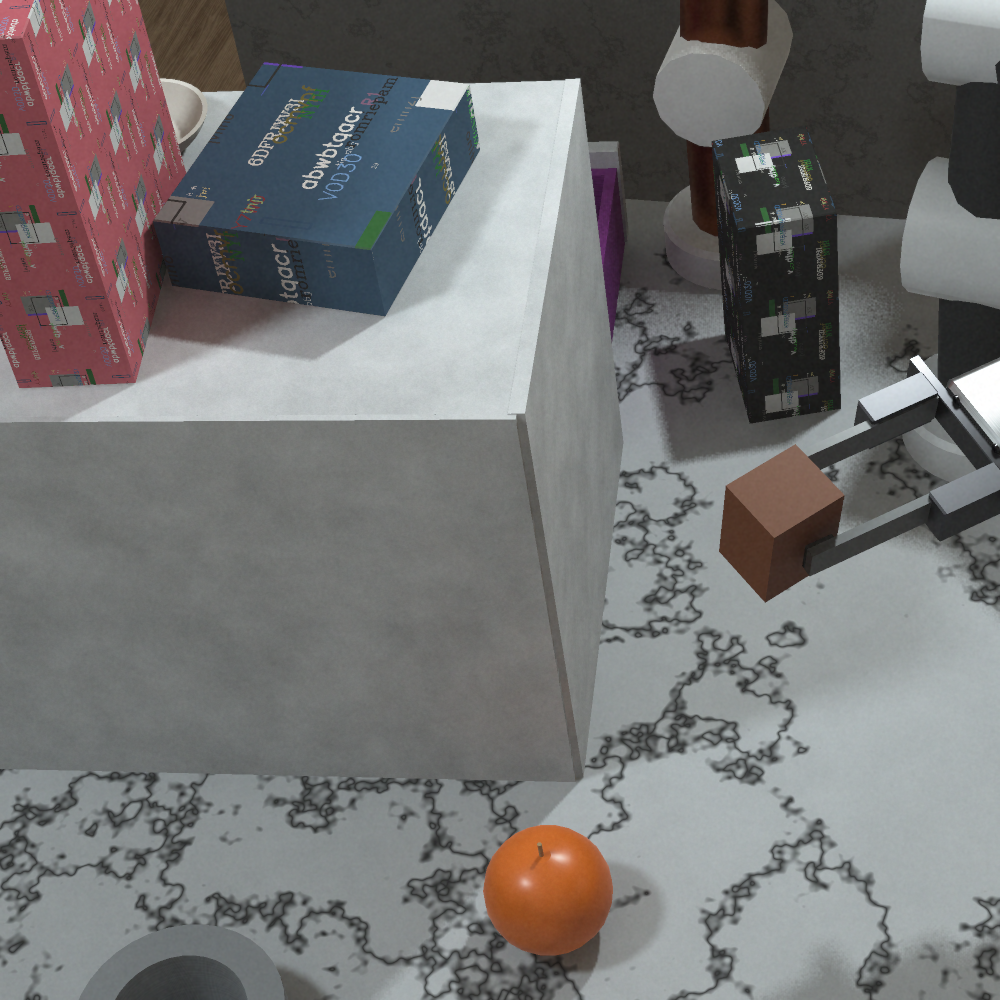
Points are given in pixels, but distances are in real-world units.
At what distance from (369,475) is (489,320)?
103 millimetres

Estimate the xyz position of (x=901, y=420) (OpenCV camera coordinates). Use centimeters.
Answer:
(20.0, -4.0, 109.8)

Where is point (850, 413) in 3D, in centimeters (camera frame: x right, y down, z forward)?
(23.7, -5.9, 149.2)

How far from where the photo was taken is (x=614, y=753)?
4.314 feet

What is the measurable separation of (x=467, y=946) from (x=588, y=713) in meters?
0.169

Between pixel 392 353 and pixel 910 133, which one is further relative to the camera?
pixel 910 133

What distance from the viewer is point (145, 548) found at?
1.199 metres

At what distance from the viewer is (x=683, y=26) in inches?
58.26

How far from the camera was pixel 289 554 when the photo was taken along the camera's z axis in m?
1.188

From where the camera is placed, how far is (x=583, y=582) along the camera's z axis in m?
1.305

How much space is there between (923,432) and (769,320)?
0.123m

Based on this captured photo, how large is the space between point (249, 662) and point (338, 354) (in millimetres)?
212

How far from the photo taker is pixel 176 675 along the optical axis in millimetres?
1277

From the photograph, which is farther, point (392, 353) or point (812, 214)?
point (812, 214)

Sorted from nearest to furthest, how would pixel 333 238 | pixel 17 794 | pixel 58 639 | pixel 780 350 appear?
pixel 333 238
pixel 58 639
pixel 17 794
pixel 780 350

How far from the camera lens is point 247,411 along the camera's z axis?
1123 mm

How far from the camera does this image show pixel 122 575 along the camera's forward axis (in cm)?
121.8
